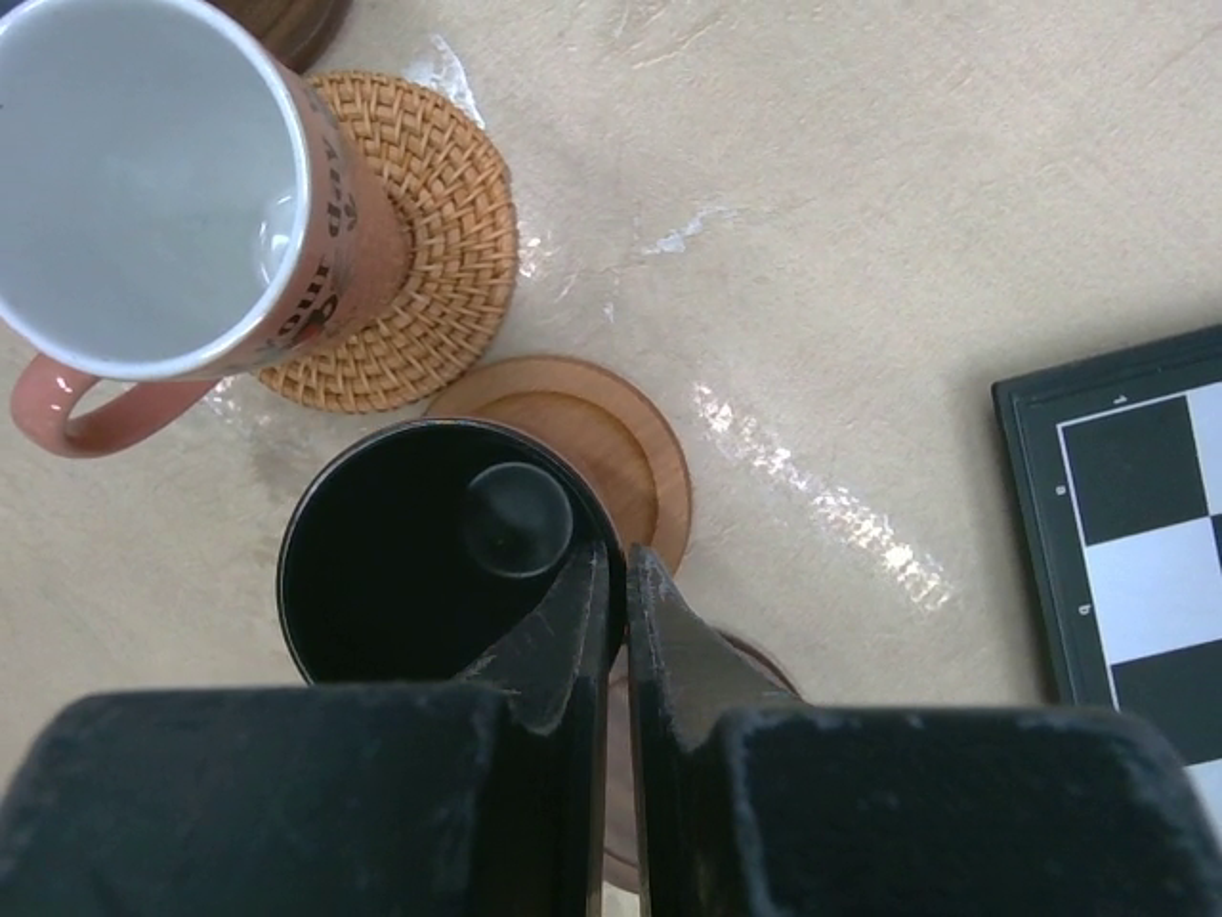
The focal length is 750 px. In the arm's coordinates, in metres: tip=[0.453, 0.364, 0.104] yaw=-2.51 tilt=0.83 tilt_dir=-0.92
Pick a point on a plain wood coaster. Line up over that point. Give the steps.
Plain wood coaster: pixel (566, 402)
Going straight down, the gripper lands at: (626, 517)
Offset right in the picture ≈ -0.017 m
Offset up in the picture ≈ 0.034 m
Picture right, in the arm's axes = (cos(yaw), sin(yaw)) = (cos(-2.51), sin(-2.51)) = (-0.807, -0.590)
Picture up, in the arm's axes = (-sin(yaw), cos(yaw)) = (0.590, -0.807)
Move = offset right * picture right + offset up * picture up = -0.017 * (-0.807, -0.590) + 0.034 * (0.590, -0.807) = (0.034, -0.017) m
Goal = tip + move = (0.453, 0.364) + (0.034, -0.017) = (0.487, 0.347) m
Distance to move = sqrt(0.034^2 + (-0.017)^2) = 0.038 m
Lined up to begin with (within 0.02 m)? 0.038 >= 0.02, so no
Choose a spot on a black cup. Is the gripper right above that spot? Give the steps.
Black cup: pixel (434, 533)
Going straight down, the gripper lands at: (626, 517)
Offset right in the picture ≈ -0.050 m
Offset up in the picture ≈ -0.002 m
Picture right, in the arm's axes = (cos(yaw), sin(yaw)) = (cos(-2.51), sin(-2.51)) = (-0.807, -0.590)
Picture up, in the arm's axes = (-sin(yaw), cos(yaw)) = (0.590, -0.807)
Move = offset right * picture right + offset up * picture up = -0.050 * (-0.807, -0.590) + (-0.002) * (0.590, -0.807) = (0.039, 0.031) m
Goal = tip + move = (0.453, 0.364) + (0.039, 0.031) = (0.492, 0.395) m
Distance to move = sqrt(0.039^2 + 0.031^2) = 0.050 m
Lined up (within 0.02 m)? 0.050 >= 0.02, so no
